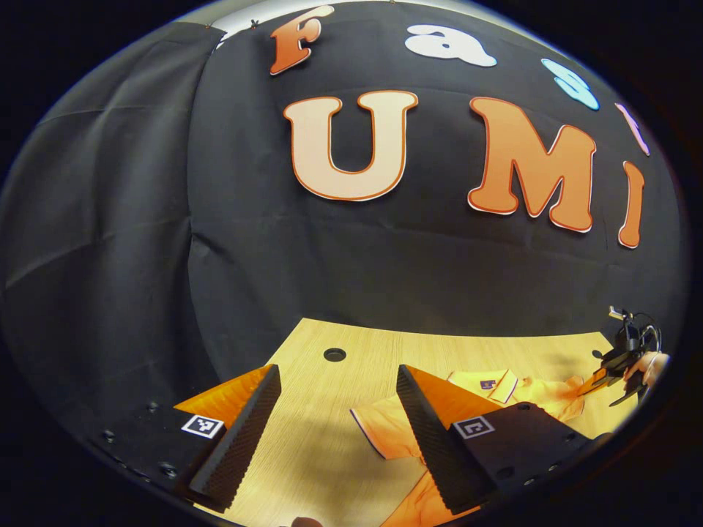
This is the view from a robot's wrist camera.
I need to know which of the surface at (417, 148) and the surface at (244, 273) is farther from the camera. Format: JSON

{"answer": "surface at (244, 273)"}

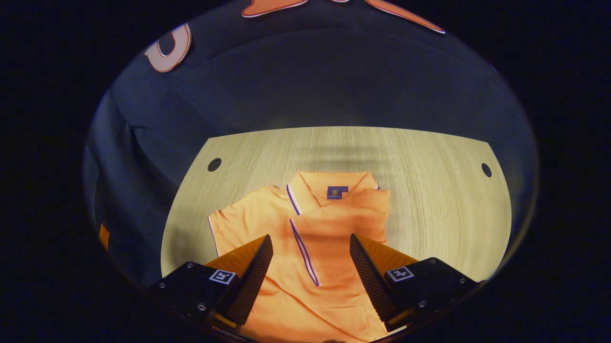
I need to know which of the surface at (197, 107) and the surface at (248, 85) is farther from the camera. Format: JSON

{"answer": "surface at (197, 107)"}

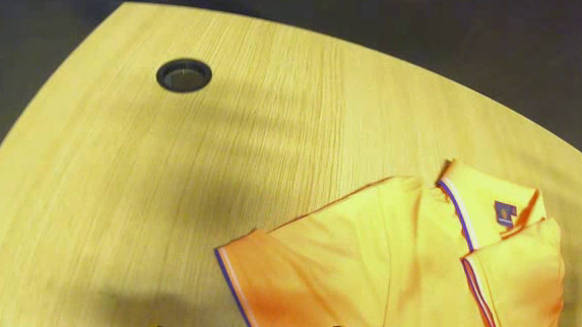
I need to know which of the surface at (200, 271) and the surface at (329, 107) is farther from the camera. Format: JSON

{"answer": "surface at (329, 107)"}

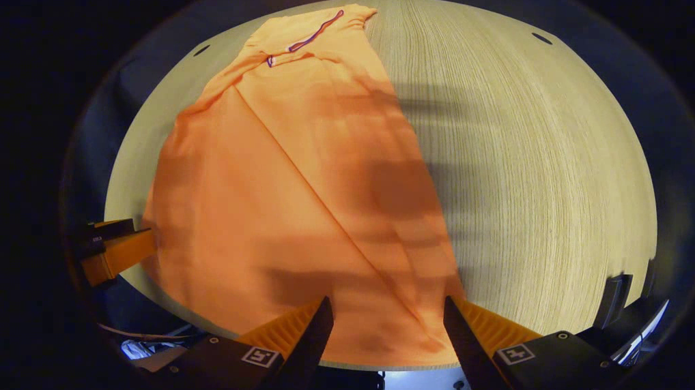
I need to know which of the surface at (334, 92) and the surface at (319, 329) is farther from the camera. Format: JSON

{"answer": "surface at (334, 92)"}

